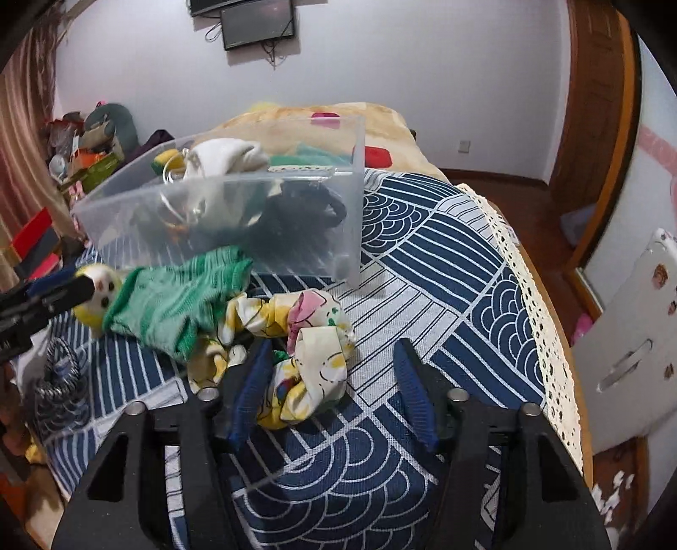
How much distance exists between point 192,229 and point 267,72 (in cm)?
149.7

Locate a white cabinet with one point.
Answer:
(635,339)

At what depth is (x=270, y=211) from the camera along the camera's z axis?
0.433 ft

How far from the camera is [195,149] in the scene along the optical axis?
0.571ft

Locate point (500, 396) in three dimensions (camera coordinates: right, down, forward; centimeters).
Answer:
(8.8, 5.9, 10.5)

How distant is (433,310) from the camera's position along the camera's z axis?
0.144 meters

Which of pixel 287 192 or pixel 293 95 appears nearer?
pixel 287 192

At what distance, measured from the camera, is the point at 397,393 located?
0.115 meters

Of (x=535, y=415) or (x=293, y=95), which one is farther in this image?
(x=293, y=95)

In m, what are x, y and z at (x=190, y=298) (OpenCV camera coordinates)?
(-0.071, 0.008, 0.119)

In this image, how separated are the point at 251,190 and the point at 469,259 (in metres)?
0.148

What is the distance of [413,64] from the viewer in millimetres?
1050

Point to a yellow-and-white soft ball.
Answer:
(100, 292)

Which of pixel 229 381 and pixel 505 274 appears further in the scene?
pixel 505 274

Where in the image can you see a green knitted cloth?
(178, 296)

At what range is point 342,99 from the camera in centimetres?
124.0

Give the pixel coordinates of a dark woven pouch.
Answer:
(59, 381)

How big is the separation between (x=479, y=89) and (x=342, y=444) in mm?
1872

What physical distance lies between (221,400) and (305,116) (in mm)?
786

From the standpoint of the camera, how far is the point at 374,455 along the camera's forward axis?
0.094m

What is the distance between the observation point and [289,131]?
237 millimetres

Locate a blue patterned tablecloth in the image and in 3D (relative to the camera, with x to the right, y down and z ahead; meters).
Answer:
(444, 262), at (0.079, -0.013, 0.169)

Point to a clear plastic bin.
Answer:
(127, 220)
